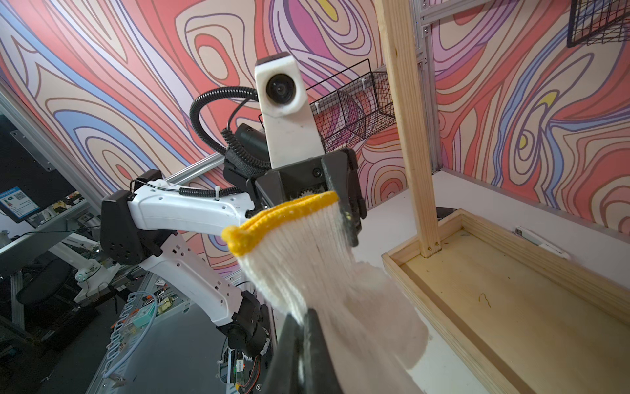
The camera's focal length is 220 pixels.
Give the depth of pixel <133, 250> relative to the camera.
Roughly 33.9 cm.
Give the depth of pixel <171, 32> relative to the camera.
Roughly 52.1 cm.
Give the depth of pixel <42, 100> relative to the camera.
Roughly 51.4 cm.
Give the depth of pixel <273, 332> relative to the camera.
Roughly 55.4 cm.
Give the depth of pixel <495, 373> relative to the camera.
Roughly 31.2 cm.
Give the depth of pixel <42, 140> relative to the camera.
Roughly 53.0 cm.
